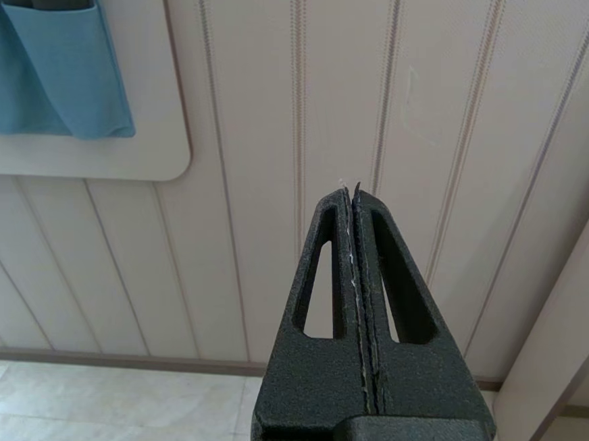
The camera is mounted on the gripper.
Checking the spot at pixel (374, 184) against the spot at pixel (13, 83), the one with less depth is the spot at pixel (13, 83).
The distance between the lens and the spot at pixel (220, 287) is 36 in.
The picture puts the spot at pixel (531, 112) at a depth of 25 in.
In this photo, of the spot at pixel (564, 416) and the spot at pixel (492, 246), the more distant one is the spot at pixel (564, 416).
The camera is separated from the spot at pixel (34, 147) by 27 in.
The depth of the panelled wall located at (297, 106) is 25 in.
